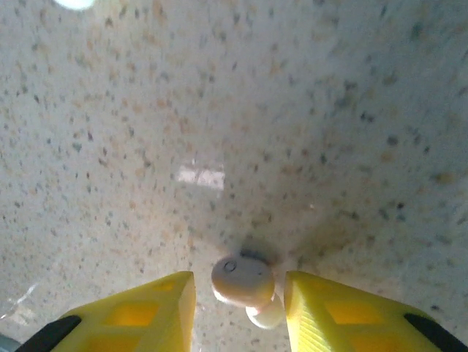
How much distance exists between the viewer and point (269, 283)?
8.9 cm

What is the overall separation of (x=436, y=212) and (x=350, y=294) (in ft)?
0.09

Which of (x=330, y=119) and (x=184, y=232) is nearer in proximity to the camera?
(x=330, y=119)

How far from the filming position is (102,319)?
63mm

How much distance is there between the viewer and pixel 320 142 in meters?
0.07

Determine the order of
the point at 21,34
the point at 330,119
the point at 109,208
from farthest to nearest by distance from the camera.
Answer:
the point at 109,208
the point at 21,34
the point at 330,119

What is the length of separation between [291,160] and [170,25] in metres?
0.05

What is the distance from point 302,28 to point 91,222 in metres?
0.12

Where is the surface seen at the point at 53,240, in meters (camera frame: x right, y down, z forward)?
(-0.095, 0.032, 0.149)

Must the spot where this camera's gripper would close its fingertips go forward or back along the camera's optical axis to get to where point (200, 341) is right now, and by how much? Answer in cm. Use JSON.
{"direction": "forward", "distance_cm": 4.8}

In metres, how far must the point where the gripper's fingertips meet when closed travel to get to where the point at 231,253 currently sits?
0.01

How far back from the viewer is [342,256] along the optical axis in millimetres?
84

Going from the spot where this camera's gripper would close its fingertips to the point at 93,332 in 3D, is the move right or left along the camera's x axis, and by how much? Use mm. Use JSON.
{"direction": "left", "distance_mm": 30}

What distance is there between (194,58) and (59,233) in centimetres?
12.0

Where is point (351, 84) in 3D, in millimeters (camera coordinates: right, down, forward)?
(25, -20, 62)

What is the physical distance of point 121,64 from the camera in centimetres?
8.1

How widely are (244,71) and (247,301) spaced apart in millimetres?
66

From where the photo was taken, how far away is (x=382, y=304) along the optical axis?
66mm

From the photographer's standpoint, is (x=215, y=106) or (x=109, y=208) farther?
(x=109, y=208)

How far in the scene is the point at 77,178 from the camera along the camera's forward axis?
115 mm

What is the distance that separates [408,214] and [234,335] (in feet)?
0.31

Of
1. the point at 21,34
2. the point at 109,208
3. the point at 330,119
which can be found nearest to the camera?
the point at 330,119

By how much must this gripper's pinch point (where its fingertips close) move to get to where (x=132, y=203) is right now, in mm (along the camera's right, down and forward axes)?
(-41, -25, 16)

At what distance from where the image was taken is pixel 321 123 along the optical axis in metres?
0.07

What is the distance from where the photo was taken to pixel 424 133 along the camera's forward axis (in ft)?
0.20

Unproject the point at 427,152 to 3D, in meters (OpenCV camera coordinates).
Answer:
(0.043, -0.006, 0.062)
